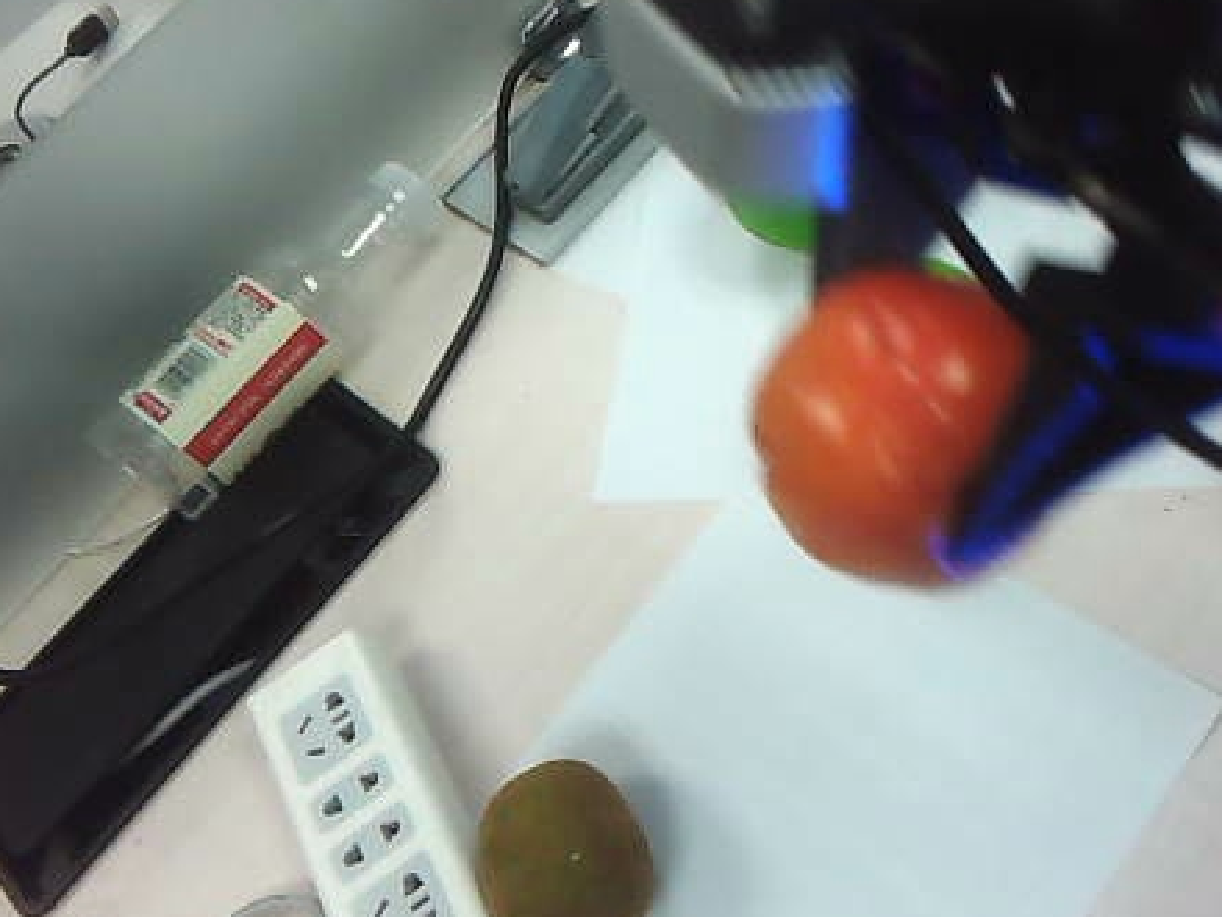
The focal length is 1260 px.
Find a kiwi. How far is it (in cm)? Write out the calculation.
Pixel: (565, 862)
Endpoints: (485, 898), (640, 829)
Span in the image = √((640 − 485)² + (898 − 829)²) = 170 px
Physical span ≈ 5.9 cm
Distance from the camera = focal length × physical span / span in the image = 1260 × 5.9 / 170 = 43.7 cm
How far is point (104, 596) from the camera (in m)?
0.619
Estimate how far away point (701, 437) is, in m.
0.568
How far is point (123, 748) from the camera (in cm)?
56.7
